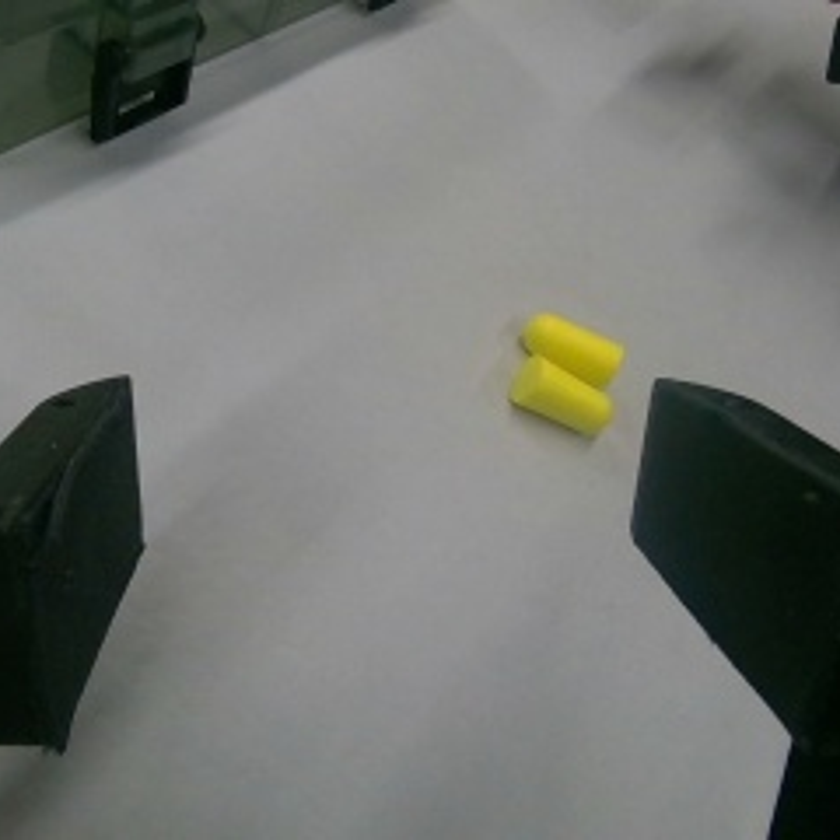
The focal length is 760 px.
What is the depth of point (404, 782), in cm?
13.5
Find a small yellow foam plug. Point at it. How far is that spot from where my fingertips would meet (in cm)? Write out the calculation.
Where the fingertips would meet: at (379, 433), depth ~ 11.2 cm
Small yellow foam plug: at (551, 393), depth ~ 18.0 cm
Ahead = object depth - fingertip depth = 18.0 - 11.2 = 6.8 cm
Right of the fingertips ~ 4.7 cm
Down from the fingertips ~ -0.8 cm
Straight-line distance = sqrt(ahead**2 + right**2 + down**2) = sqrt(6.8**2 + 4.7**2 + (-0.8)**2) = 8.3 cm
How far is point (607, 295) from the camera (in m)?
0.222
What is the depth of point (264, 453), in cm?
15.6
